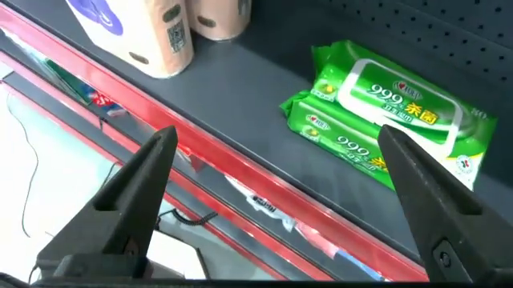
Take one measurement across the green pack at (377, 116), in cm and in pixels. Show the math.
Real size: about 18.1 cm
Edges: (315, 82), (477, 172)
Size in pixels = sqrt((477 - 315)^2 + (172 - 82)^2) = 185 px
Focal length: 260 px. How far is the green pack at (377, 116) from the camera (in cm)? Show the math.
Distance = focal length * real size / size in pixels = 260 * 18.1 / 185 = 25.4 cm
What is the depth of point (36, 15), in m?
0.391
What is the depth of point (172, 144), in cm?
12.4
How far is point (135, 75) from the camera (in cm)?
35.7
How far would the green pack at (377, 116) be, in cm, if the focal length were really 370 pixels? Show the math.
Distance = focal length * real size / size in pixels = 370 * 18.1 / 185 = 36.2 cm
